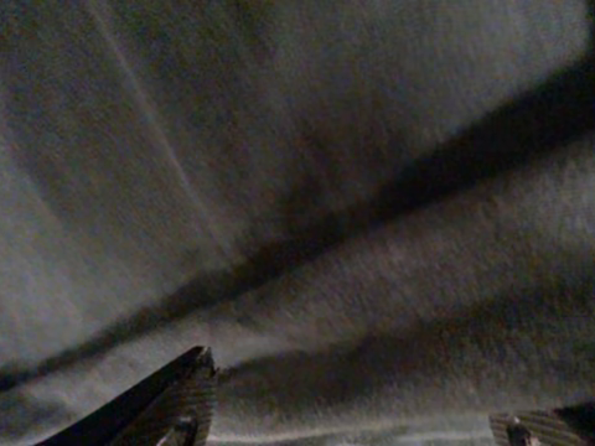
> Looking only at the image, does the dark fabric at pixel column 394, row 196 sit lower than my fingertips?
No.
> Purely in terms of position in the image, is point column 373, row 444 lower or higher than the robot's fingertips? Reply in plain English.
Point column 373, row 444 is lower in the image.
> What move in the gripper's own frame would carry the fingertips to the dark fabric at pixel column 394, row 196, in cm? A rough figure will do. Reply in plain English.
1 cm to the right, 4 cm up and 1 cm forward to get there.
